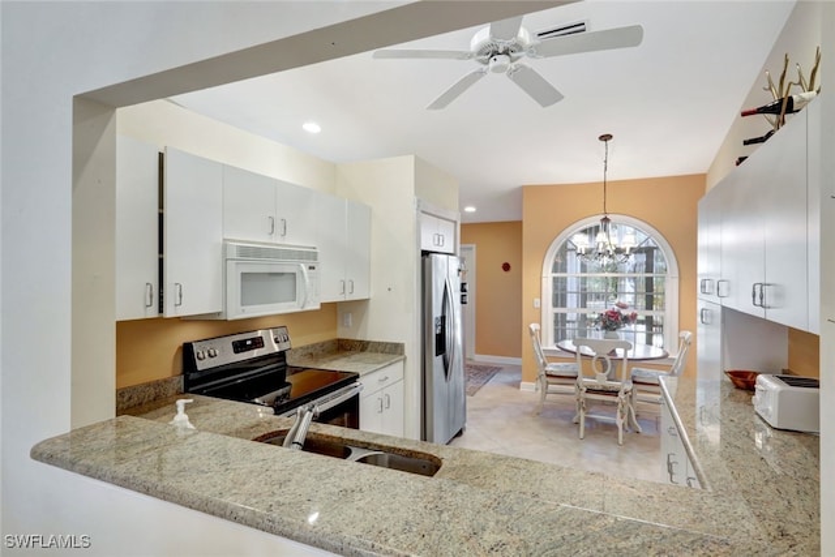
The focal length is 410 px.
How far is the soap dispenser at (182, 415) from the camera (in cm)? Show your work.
Opposite edges: (182, 398), (182, 428)
True span ≈ 10.1 cm
Apparent span = 428 − 398 = 30 px
Depth = focal length × true span / apparent span = 410 × 10.1 / 30 = 138.0 cm
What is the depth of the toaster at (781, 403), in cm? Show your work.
Opposite edges: (752, 403), (819, 403)
True span ≈ 28.0 cm
Apparent span = 819 − 752 = 67 px
Depth = focal length × true span / apparent span = 410 × 28.0 / 67 = 171.3 cm
